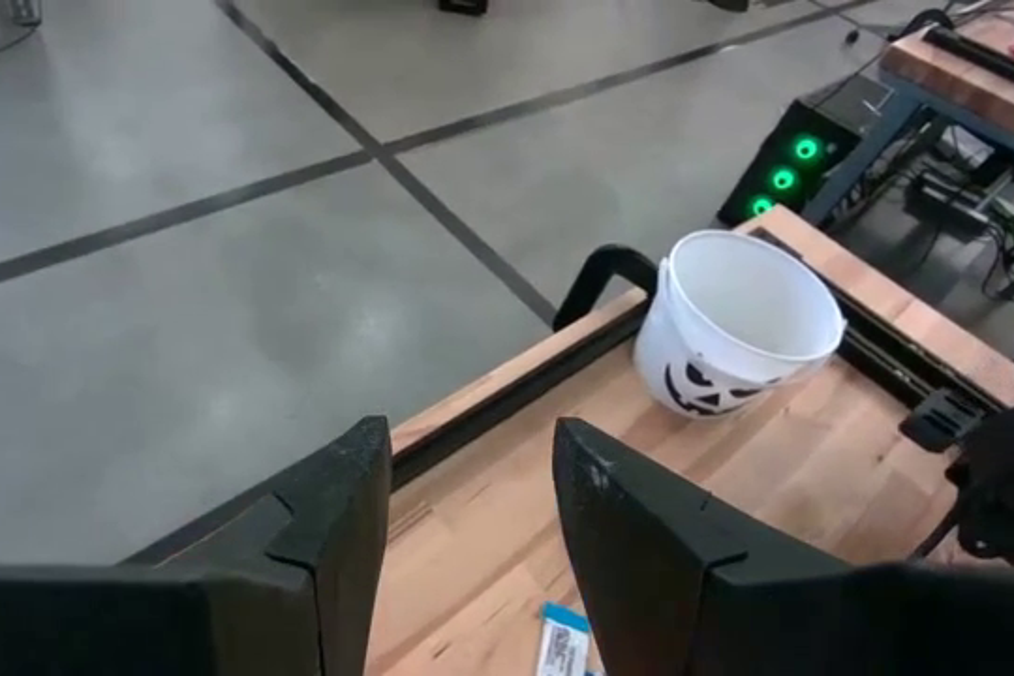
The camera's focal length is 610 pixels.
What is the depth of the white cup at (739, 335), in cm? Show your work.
Real size ≈ 16.4 cm
Edge pixels: (713, 416), (769, 244)
Size in the image = √((769 − 713)² + (416 − 244)²) = 181 px
Distance from the camera = focal length × real size / size in the image = 610 × 16.4 / 181 = 55.3 cm
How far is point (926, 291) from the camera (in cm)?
203.1
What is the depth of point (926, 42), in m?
1.32
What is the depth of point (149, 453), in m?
1.36
